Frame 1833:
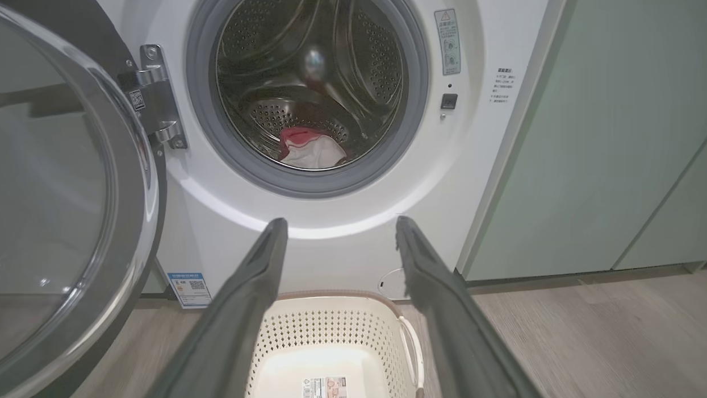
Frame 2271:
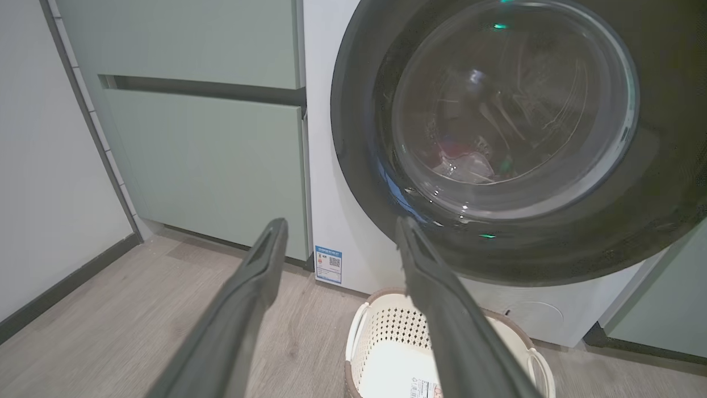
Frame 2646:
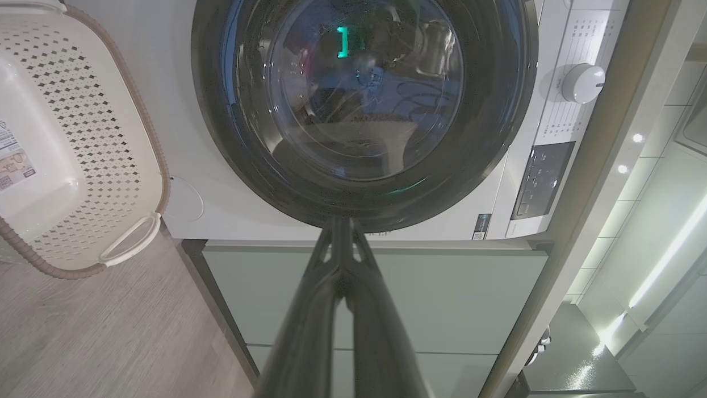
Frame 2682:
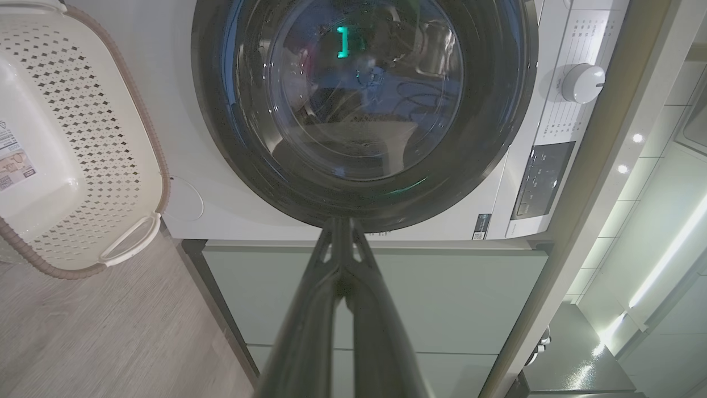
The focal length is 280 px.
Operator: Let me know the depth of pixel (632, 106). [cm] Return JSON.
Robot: {"estimate_cm": 39.6}
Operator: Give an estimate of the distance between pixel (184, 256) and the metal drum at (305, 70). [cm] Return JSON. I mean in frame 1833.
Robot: {"estimate_cm": 49.6}
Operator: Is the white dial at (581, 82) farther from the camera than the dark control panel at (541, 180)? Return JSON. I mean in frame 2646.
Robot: {"estimate": false}
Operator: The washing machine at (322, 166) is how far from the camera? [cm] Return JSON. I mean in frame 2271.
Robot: {"estimate_cm": 53.7}
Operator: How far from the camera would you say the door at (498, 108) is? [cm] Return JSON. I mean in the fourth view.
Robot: {"estimate_cm": 40.9}
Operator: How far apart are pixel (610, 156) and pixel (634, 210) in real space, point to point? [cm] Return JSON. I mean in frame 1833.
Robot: {"estimate_cm": 19.5}
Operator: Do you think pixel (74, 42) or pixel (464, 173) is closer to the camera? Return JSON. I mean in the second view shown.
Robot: {"estimate": "pixel (464, 173)"}
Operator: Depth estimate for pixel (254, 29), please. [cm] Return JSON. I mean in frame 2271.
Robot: {"estimate_cm": 43.7}
